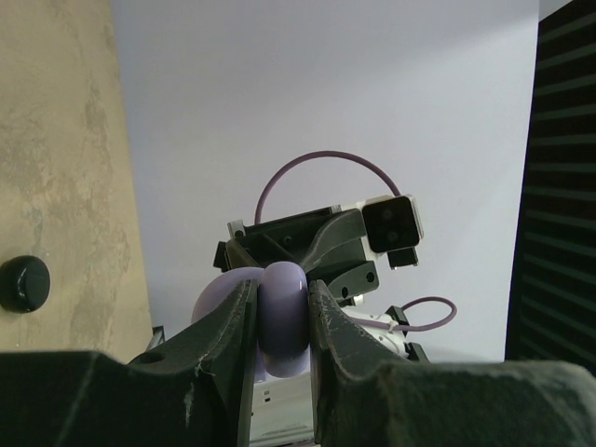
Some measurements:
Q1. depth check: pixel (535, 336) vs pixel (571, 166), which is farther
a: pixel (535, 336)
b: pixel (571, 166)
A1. a

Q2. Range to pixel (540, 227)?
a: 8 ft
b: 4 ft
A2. a

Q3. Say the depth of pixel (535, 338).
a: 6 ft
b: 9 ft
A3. b

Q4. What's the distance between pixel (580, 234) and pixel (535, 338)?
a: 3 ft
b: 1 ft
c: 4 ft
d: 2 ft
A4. a

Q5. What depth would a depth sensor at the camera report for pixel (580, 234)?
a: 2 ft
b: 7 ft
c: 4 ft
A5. b

